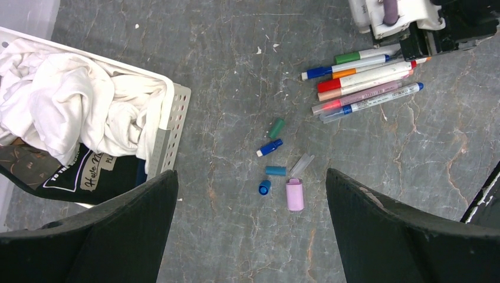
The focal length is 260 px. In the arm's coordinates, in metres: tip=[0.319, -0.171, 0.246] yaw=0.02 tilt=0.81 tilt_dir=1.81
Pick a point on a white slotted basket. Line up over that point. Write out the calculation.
White slotted basket: pixel (174, 105)
Going straight down, the gripper lands at: (288, 139)
Offset right in the picture ≈ -0.150 m
Offset up in the picture ≈ 0.050 m
Picture right, in the arm's axes = (cos(yaw), sin(yaw)) = (cos(0.02), sin(0.02)) = (1.000, 0.020)
Picture up, in the arm's axes = (-sin(yaw), cos(yaw)) = (-0.020, 1.000)
Move = offset right × picture right + offset up × picture up = -0.150 × (1.000, 0.020) + 0.050 × (-0.020, 1.000) = (-0.151, 0.047) m
Goal = tip + move = (0.319, -0.171) + (-0.151, 0.047) = (0.168, -0.124) m
Distance to move = √((-0.151)² + 0.047²) = 0.158 m
Lined up before moving (within 0.02 m)? 0.158 ≥ 0.02, so no
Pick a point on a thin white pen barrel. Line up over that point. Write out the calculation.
Thin white pen barrel: pixel (374, 60)
Going straight down, the gripper lands at: (288, 139)
Offset right in the picture ≈ 0.112 m
Offset up in the picture ≈ 0.106 m
Picture right, in the arm's axes = (cos(yaw), sin(yaw)) = (cos(0.02), sin(0.02)) = (1.000, 0.020)
Picture up, in the arm's axes = (-sin(yaw), cos(yaw)) = (-0.020, 1.000)
Move = offset right × picture right + offset up × picture up = 0.112 × (1.000, 0.020) + 0.106 × (-0.020, 1.000) = (0.110, 0.108) m
Goal = tip + move = (0.319, -0.171) + (0.110, 0.108) = (0.429, -0.063) m
Distance to move = √(0.110² + 0.108²) = 0.154 m
Lined up before moving (within 0.02 m)? 0.154 ≥ 0.02, so no
